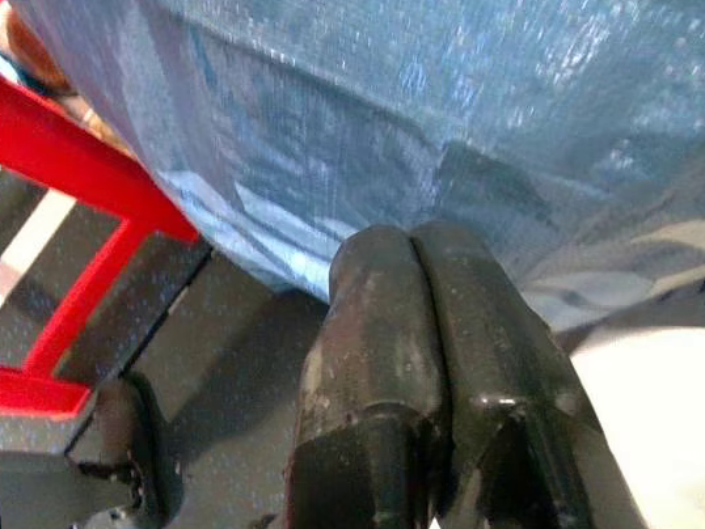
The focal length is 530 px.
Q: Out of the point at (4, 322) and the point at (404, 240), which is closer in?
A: The point at (404, 240).
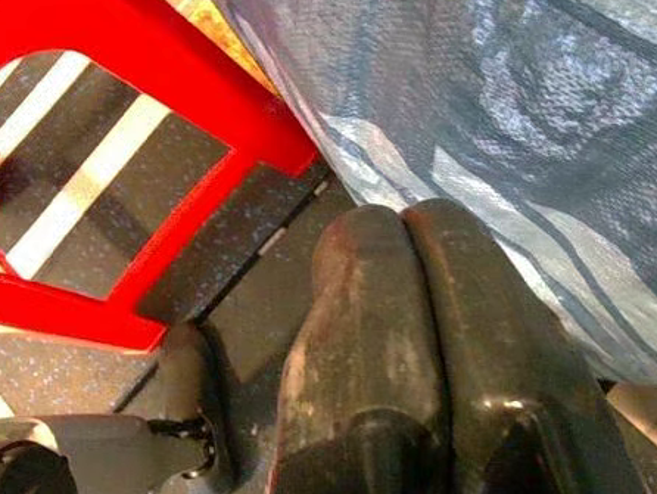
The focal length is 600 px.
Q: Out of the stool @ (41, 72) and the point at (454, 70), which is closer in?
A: The point at (454, 70).
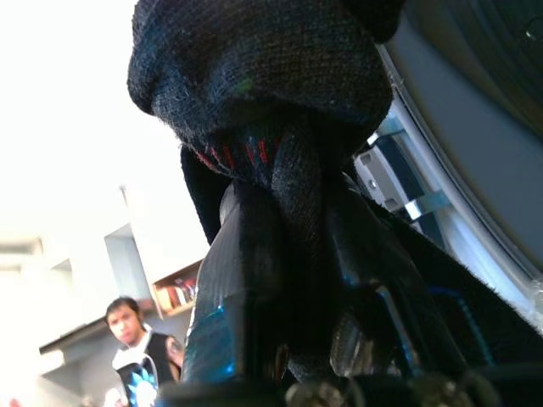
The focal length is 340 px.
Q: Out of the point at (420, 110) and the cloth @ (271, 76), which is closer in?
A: The cloth @ (271, 76).
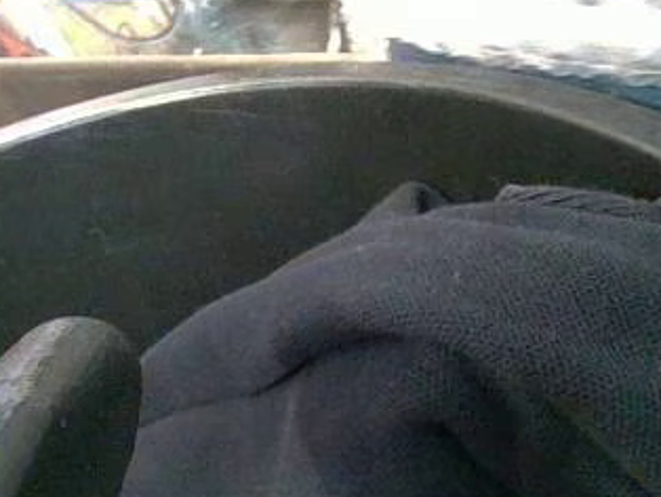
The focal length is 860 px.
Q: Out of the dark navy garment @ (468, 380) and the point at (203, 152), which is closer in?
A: The dark navy garment @ (468, 380).
